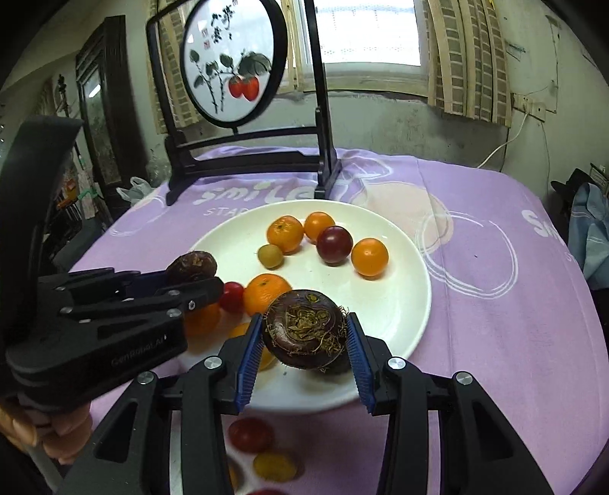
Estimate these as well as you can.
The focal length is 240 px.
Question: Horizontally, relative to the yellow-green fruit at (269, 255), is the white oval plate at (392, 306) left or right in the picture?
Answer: Right.

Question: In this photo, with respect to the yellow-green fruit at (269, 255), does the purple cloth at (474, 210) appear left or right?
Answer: Right.

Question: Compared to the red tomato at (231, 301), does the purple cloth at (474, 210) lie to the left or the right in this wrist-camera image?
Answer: Right.

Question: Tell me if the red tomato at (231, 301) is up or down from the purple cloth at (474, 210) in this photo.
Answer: Down.

